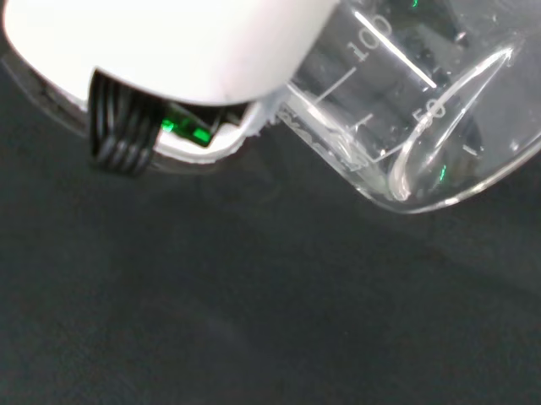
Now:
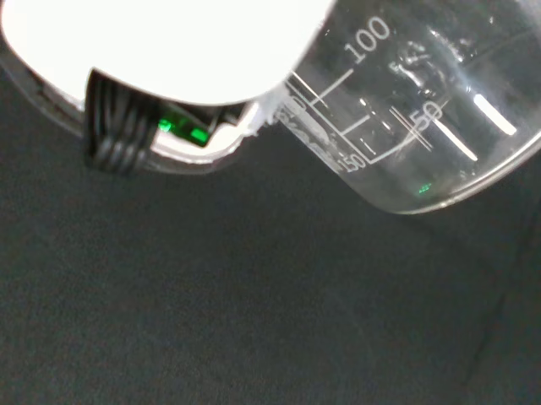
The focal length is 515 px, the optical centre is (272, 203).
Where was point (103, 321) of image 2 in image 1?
out of view
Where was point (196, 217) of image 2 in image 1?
[226, 294]
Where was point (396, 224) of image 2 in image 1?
[481, 292]
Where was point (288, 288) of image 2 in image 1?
[345, 378]
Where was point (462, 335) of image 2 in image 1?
out of view
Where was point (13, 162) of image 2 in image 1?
[39, 248]
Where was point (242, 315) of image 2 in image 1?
out of view
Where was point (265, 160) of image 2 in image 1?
[301, 227]
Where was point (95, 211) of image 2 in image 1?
[117, 293]
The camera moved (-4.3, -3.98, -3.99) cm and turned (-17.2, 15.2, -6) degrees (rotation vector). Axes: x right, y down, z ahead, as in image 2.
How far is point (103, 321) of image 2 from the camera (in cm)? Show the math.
Same point in image 1: out of view, so can't triangulate
Estimated depth ≈ 24.3 cm
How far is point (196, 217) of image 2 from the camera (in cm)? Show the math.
Same point in image 1: (226, 294)
Lens distortion: small
Corrected for the turn = (226, 294) rotated by (17.2, -15.2, 6) degrees = (80, 125)
Shift in x = 80 − 196 = -116 px
Pixels from centre = 80 − 272 = -192 px
Depth = (focal length × move right − pixels from centre × move ahead) / shift = (515 × (-4.3) − (-192) × (-3.99)) / (-116) = (-2214.5 − 766.08) / (-116) = -2980.58 / (-116) = 25.7 cm
